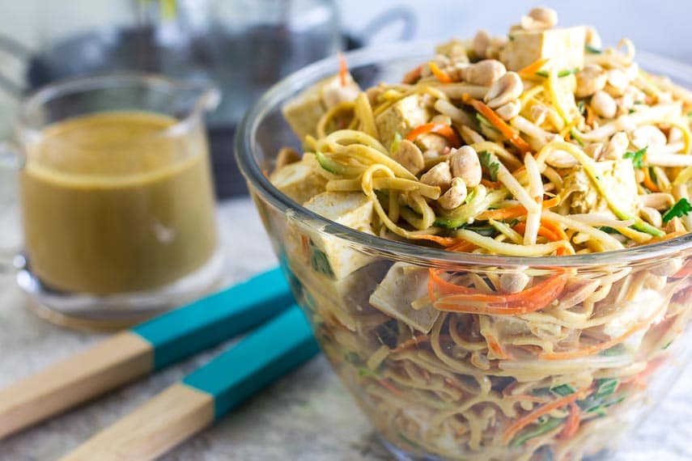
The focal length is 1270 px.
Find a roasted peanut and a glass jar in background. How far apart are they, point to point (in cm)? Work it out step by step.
Roasted peanut: pixel (484, 72), depth ≈ 41.7 cm
Glass jar in background: pixel (116, 197), depth ≈ 54.9 cm
Gap across the image ≈ 15.0 cm
Depth gap = 54.9 - 41.7 = 13.2 cm
Distance = sqrt(gap across the image^2 + depth gap^2) = sqrt(15.0^2 + 13.2^2) = 20.0 cm
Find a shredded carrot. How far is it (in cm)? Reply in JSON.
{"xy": [496, 300], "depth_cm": 37.4}
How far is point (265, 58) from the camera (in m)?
0.710
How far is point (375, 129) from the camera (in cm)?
42.6
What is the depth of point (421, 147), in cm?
40.7
